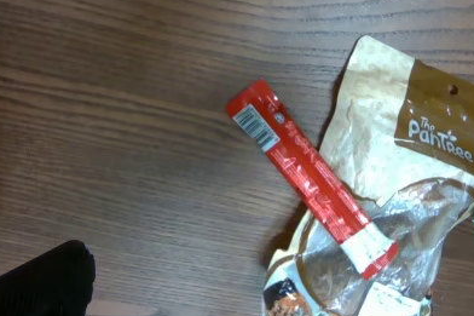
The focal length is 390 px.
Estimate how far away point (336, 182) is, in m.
0.27
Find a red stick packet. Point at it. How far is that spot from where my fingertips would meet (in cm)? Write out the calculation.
Where the fingertips would meet: at (293, 263), depth ≈ 9.5 cm
Red stick packet: at (255, 109), depth ≈ 26.4 cm
Forward = object depth - fingertip depth = 26.4 - 9.5 = 16.9 cm
Right of the fingertips ≈ -2.7 cm
Down from the fingertips ≈ -4.4 cm
Distance = √(forward² + right² + down²) = √(16.9² + (-2.7)² + (-4.4)²) = 17.7 cm
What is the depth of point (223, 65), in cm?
26.1
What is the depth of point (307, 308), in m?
0.28
